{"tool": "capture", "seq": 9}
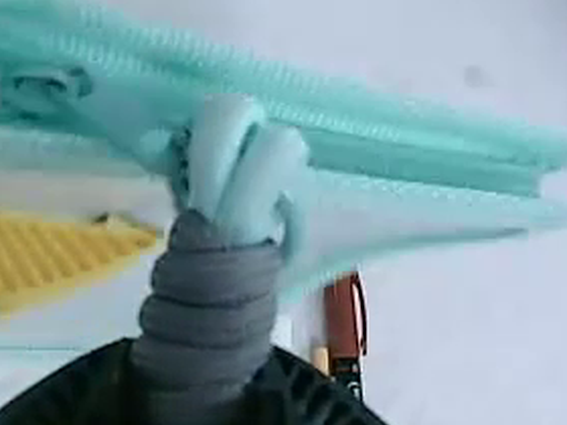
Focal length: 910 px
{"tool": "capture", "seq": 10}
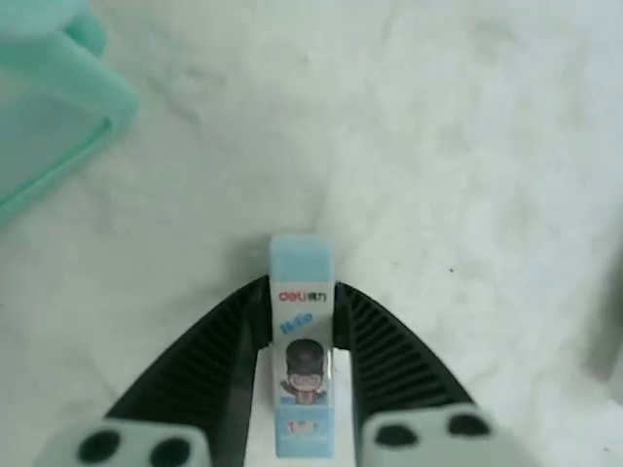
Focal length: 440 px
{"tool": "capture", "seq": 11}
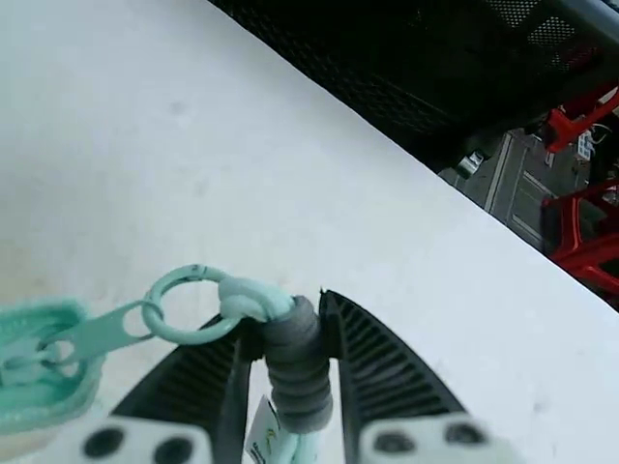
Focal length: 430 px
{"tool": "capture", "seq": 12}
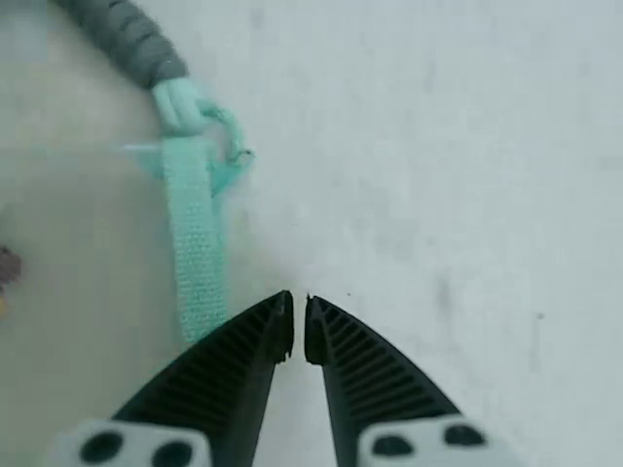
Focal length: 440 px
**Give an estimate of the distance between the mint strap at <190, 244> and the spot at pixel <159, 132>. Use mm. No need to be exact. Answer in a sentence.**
The straight-line distance between the mint strap at <190, 244> and the spot at pixel <159, 132> is 46 millimetres.

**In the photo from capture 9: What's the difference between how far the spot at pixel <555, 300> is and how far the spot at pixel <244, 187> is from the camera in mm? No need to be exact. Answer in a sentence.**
Measured from the camera, the spot at pixel <555, 300> sits behind the spot at pixel <244, 187> by 289 millimetres.

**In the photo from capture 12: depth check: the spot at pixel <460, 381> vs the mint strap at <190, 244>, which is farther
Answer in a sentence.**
Of the spot at pixel <460, 381> and the mint strap at <190, 244>, the more distant from the viewpoint is the spot at pixel <460, 381>.

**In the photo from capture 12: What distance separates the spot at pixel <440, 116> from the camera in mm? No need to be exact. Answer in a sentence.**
From the lens, the spot at pixel <440, 116> is about 165 millimetres away.

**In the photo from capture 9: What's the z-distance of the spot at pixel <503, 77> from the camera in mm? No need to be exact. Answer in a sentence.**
Along the camera's viewing axis, the spot at pixel <503, 77> is 429 millimetres out.

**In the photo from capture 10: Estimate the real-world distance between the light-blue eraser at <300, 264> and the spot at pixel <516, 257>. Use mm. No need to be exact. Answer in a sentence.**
From the light-blue eraser at <300, 264> to the spot at pixel <516, 257> it is 64 millimetres.

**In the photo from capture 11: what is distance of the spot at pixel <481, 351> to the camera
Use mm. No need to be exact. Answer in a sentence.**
Looking through the camera, the spot at pixel <481, 351> is about 388 millimetres away.

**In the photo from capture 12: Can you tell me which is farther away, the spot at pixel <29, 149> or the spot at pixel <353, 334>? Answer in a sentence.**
Between the spot at pixel <29, 149> and the spot at pixel <353, 334>, the more distant from the lens is the spot at pixel <29, 149>.

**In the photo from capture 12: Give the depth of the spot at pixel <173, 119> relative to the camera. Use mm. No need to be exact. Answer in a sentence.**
The camera's distance to the spot at pixel <173, 119> comes out to 148 millimetres.

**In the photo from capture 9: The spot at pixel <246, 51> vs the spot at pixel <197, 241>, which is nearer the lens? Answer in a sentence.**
Between the spot at pixel <246, 51> and the spot at pixel <197, 241>, the one closer to the camera is the spot at pixel <197, 241>.

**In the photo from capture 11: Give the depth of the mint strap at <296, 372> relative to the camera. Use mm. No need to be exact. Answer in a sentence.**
From where the picture was taken, the mint strap at <296, 372> is about 125 millimetres away.

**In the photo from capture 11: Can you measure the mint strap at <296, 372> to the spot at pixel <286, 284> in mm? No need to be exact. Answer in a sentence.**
Measured point to point, the mint strap at <296, 372> and the spot at pixel <286, 284> are 216 millimetres apart.

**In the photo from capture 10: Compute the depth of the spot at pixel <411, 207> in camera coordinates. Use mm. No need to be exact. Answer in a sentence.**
The distance between the lens and the spot at pixel <411, 207> is 125 millimetres.

